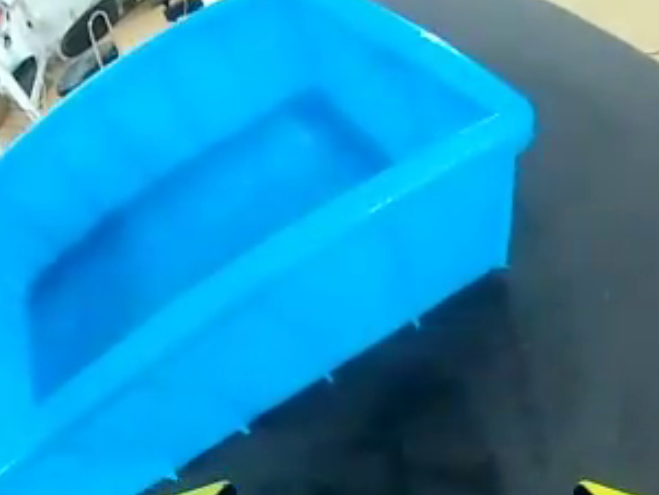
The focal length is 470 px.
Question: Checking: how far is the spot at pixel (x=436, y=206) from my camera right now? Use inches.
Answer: About 4.4in.

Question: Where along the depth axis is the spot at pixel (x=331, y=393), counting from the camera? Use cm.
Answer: About 14.6cm.

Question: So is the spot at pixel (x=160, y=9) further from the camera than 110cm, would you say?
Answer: Yes.

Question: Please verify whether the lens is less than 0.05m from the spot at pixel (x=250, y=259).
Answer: No.

